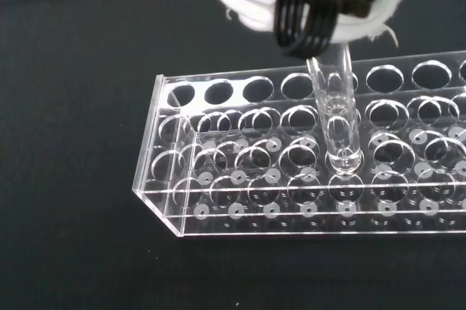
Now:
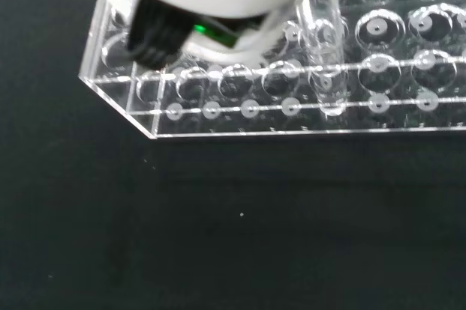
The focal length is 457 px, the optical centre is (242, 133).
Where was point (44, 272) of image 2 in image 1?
out of view
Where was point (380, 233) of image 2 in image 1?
out of view
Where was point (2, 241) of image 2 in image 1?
out of view
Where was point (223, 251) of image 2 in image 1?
out of view
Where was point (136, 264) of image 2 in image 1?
out of view
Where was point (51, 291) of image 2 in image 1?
out of view
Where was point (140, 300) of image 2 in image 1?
out of view
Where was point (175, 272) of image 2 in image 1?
out of view
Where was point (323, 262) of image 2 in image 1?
out of view
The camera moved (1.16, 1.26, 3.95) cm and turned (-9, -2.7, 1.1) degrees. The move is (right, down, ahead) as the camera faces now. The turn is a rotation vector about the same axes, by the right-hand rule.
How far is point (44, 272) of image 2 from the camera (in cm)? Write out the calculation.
Match in image 1: out of view, so can't triangulate
Estimated depth ≈ 26.4 cm
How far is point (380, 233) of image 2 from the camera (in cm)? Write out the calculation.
Match in image 1: out of view, so can't triangulate
Estimated depth ≈ 22.5 cm
